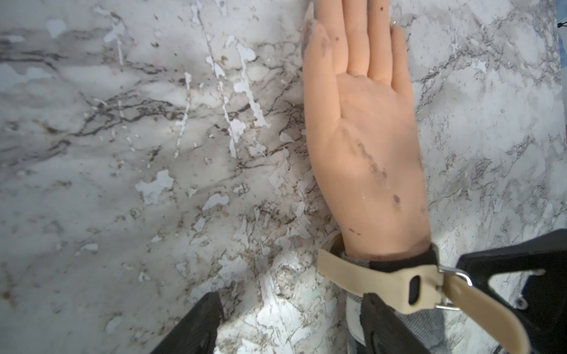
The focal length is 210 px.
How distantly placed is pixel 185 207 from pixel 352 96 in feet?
0.34

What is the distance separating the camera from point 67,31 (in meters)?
0.09

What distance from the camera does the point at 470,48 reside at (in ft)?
0.73

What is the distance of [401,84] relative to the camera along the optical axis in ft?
0.45

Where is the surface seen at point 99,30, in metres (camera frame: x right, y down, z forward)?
(-0.078, -0.058, 0.092)

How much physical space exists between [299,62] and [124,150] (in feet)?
0.35

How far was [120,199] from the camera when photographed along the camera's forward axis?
93mm

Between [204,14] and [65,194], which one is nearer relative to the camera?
[65,194]

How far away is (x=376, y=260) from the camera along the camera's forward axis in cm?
11.1

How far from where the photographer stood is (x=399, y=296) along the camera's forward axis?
9.9cm

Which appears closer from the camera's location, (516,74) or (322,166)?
(322,166)

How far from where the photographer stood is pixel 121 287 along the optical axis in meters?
0.09

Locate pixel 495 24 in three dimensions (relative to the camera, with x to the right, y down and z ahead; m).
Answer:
(0.253, -0.170, 0.248)

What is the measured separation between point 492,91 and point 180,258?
1.165 ft

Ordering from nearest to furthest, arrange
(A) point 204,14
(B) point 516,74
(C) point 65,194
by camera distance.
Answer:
(C) point 65,194 → (A) point 204,14 → (B) point 516,74

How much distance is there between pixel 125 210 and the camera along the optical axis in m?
0.09

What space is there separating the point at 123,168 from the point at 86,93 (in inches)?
1.25

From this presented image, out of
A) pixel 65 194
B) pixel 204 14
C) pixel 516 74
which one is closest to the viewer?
pixel 65 194

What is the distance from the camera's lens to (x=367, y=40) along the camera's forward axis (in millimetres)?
132

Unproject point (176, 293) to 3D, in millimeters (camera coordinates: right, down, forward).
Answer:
(-52, 54, 101)

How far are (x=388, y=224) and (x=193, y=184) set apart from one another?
0.10m

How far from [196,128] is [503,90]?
1.177 feet

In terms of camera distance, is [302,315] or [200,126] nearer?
[200,126]
